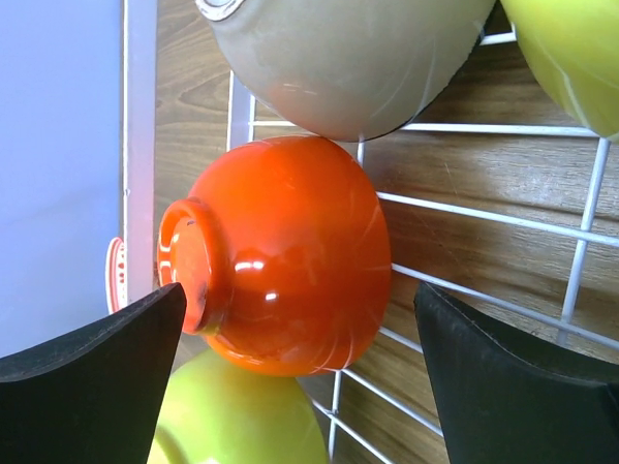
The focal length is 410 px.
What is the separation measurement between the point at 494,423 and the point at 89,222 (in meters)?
0.686

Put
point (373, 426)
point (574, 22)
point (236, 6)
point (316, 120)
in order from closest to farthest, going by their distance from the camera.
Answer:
point (574, 22)
point (236, 6)
point (316, 120)
point (373, 426)

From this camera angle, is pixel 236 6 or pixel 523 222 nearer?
pixel 236 6

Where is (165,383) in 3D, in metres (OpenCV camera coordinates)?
(-0.047, 0.049, 0.131)

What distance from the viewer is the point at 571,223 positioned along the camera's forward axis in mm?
145

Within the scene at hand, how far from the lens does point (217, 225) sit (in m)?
0.143

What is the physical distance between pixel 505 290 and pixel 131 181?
176 millimetres

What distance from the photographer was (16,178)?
0.575m

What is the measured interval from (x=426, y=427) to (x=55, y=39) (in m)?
0.664

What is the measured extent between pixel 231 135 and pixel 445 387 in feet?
0.548

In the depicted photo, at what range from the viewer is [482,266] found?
17.2 centimetres

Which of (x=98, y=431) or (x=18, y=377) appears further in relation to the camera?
(x=98, y=431)

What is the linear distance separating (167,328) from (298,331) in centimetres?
4.4

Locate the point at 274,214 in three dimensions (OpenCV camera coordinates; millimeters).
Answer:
(-12, -6, 140)

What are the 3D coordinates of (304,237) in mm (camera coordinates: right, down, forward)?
(-2, 2, 138)

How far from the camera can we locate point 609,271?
0.136 m

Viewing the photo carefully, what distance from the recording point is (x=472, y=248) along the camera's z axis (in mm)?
175

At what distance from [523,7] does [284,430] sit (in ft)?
0.580

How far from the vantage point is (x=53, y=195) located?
60.7 centimetres

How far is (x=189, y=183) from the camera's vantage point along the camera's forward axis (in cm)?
40.7

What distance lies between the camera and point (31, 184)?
0.588m

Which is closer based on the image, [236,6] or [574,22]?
[574,22]

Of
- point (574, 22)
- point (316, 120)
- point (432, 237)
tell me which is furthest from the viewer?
point (432, 237)
